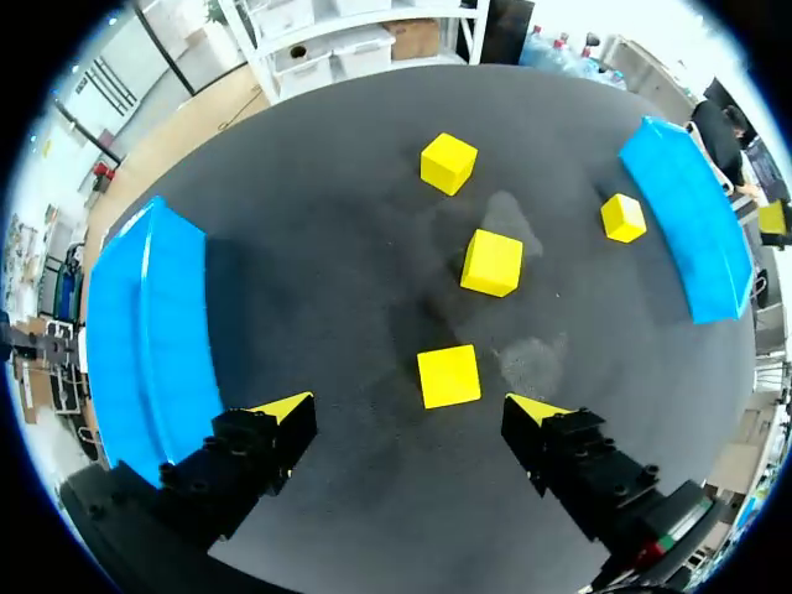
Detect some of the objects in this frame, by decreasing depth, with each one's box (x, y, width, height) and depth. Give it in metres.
yellow cube: [421, 134, 57, 62], 0.159 m
yellow cube: [460, 229, 63, 68], 0.144 m
yellow cube: [417, 345, 64, 63], 0.132 m

